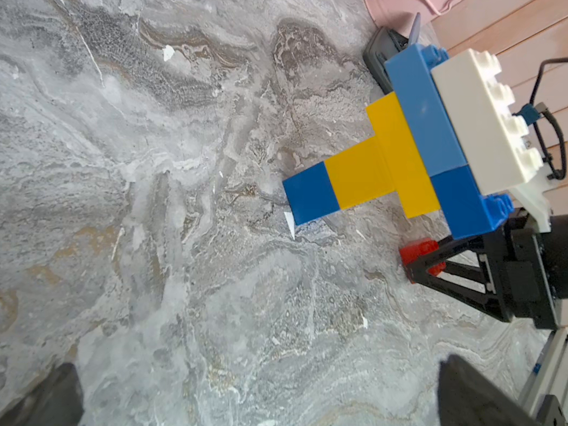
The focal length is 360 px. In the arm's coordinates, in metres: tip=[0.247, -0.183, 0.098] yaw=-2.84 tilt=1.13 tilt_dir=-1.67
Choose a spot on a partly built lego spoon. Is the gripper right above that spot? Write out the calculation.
Partly built lego spoon: at (413, 150)
Where the gripper would land: (129, 378)
Gap right in the picture: about 0.090 m
Gap up in the picture: about 0.094 m
Picture right, in the arm's axes = (cos(yaw), sin(yaw)) = (cos(-2.84), sin(-2.84)) = (-0.955, -0.297)
Picture up, in the arm's axes = (-sin(yaw), cos(yaw)) = (0.297, -0.955)
Move = gap right * picture right + gap up * picture up = 0.090 * (-0.955, -0.297) + 0.094 * (0.297, -0.955) = (-0.058, -0.116) m
New position = tip + move = (0.247, -0.183) + (-0.058, -0.116) = (0.189, -0.299) m
Distance to move = sqrt((-0.058)^2 + (-0.116)^2) = 0.130 m
Lined up (within 0.02 m)? 0.130 >= 0.02, so no
